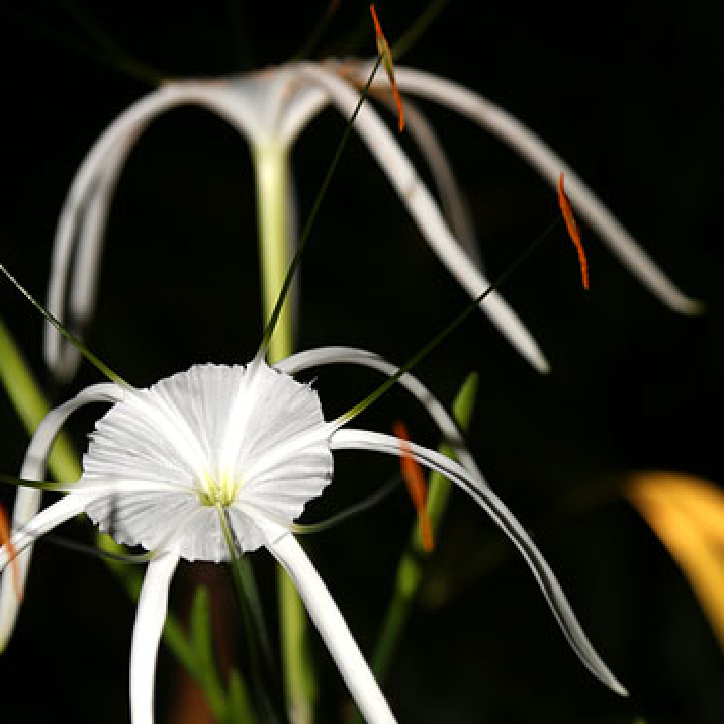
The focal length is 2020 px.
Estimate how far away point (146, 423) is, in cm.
44.5
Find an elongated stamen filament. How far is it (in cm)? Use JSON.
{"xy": [314, 215], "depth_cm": 45.2}
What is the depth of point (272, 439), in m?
0.439
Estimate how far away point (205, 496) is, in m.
0.443
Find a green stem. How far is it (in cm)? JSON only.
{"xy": [282, 346], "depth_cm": 51.4}
